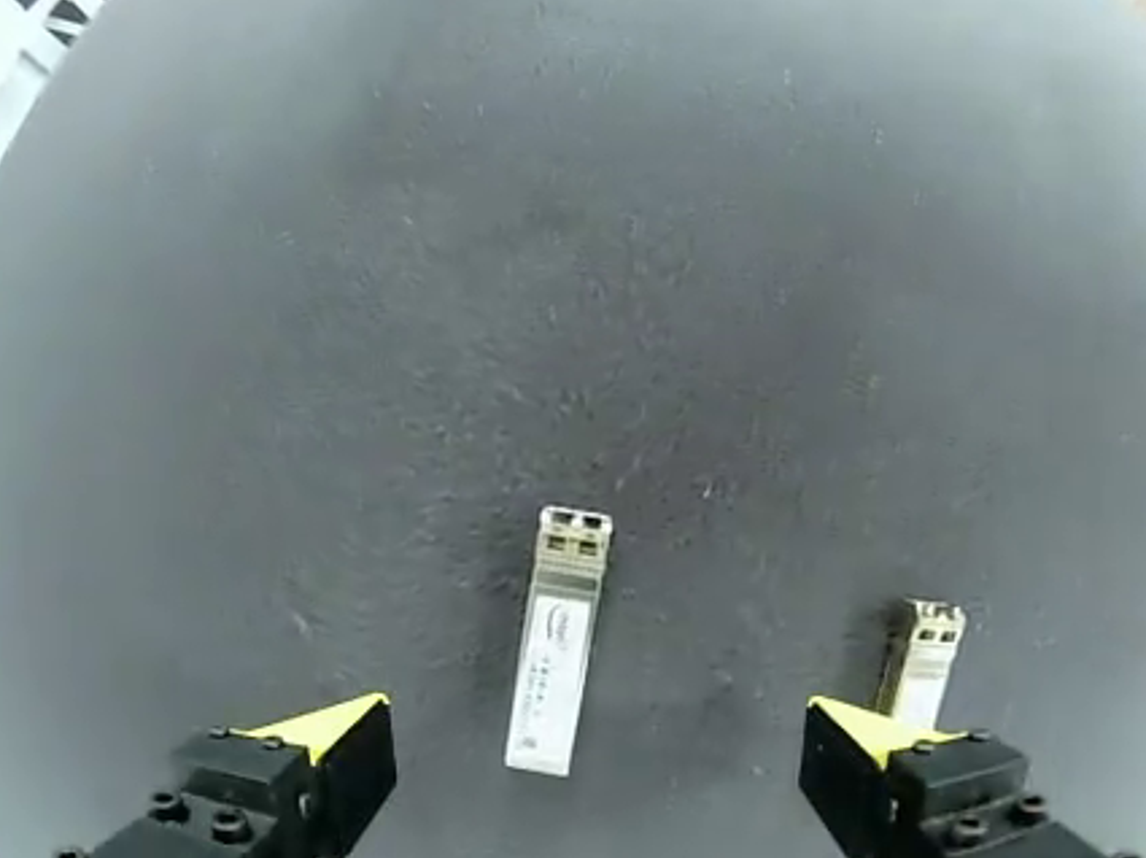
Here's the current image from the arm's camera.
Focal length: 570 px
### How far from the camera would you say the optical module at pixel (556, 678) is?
10.8cm.

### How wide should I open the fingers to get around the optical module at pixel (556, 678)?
1.4cm.

